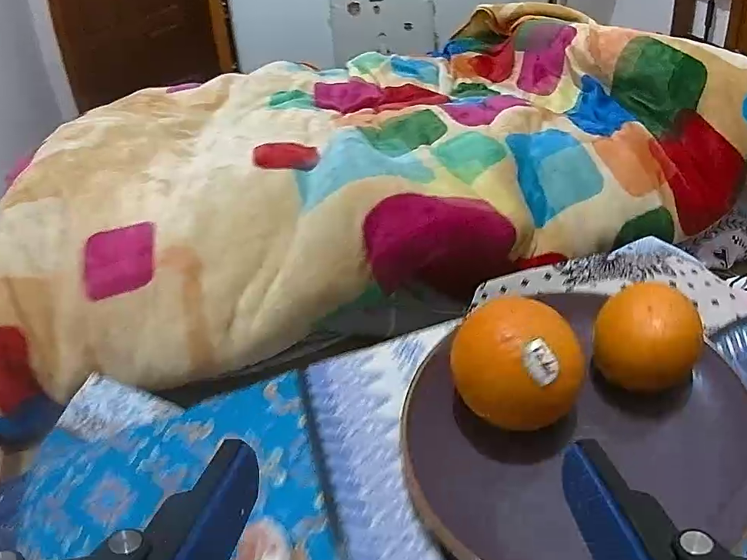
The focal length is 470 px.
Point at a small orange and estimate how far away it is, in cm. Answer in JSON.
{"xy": [515, 358], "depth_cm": 20.5}
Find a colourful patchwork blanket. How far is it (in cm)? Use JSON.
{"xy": [181, 233], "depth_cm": 44.1}
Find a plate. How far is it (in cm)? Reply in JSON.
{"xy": [485, 486], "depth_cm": 21.5}
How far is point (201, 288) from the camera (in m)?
0.420
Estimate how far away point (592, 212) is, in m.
0.506
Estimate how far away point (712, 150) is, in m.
0.511
